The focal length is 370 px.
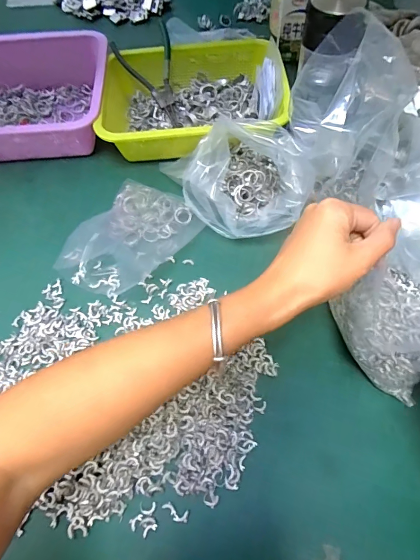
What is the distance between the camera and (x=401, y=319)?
341 mm

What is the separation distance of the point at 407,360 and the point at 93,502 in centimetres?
31.5

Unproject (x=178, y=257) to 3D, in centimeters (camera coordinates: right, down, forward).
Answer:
(-4.1, -2.9, 47.6)

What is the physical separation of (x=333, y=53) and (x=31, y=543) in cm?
58.0

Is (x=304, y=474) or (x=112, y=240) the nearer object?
(x=304, y=474)

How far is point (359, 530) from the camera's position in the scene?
32.9 centimetres

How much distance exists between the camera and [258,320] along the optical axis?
25.6 cm

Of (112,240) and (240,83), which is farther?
(240,83)

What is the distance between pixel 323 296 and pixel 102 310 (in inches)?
11.02

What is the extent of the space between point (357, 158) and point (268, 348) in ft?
0.87

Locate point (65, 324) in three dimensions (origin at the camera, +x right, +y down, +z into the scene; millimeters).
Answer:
(-169, 52, 439)

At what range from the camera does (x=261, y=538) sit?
0.34 metres

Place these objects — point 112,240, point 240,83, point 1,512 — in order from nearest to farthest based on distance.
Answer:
point 1,512
point 112,240
point 240,83

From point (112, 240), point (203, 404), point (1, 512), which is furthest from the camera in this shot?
point (112, 240)

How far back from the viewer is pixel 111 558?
331mm

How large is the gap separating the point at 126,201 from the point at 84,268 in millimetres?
104

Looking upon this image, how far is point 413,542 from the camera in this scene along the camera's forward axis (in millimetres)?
319

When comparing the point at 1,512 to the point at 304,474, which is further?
the point at 304,474

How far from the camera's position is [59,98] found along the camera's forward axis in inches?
24.31

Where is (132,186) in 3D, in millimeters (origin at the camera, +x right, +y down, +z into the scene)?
(-107, -130, 520)

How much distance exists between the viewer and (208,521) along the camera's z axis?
1.115 ft

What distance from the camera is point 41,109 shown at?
0.60 meters

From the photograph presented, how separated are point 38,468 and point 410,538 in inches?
12.24
